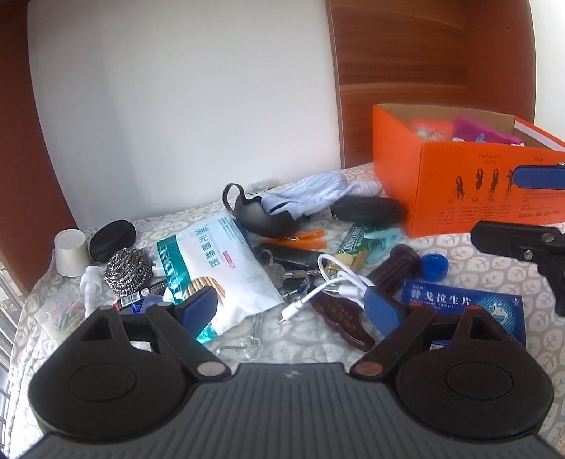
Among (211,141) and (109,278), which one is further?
(211,141)

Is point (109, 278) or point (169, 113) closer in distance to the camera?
point (109, 278)

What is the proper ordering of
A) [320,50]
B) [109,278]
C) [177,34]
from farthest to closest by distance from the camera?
[320,50], [177,34], [109,278]

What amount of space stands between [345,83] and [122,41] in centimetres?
35.0

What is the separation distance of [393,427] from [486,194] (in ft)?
0.874

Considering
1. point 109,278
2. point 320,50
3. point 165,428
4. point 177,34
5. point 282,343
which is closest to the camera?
point 165,428

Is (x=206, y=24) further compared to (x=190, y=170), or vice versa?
(x=190, y=170)

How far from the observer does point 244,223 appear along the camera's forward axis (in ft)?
0.813

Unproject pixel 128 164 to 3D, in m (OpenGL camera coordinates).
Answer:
(-0.239, 0.101, -0.359)

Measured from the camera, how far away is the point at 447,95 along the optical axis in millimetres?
424

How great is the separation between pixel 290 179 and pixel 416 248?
0.846 ft

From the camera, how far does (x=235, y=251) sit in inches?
8.59

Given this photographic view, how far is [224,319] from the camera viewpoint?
181 millimetres

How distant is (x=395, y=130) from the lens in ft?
0.866

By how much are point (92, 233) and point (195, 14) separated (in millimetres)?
373

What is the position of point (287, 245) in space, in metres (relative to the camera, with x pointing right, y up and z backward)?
(0.005, -0.015, -0.257)

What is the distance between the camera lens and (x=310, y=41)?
0.329 meters

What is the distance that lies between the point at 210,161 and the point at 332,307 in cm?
30.2

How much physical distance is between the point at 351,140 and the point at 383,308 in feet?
1.222

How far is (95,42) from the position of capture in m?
0.245

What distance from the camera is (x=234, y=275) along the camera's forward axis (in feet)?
0.659

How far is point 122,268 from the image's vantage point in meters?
0.226

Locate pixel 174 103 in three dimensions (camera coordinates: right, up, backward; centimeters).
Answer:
(-15.7, 18.2, -33.6)
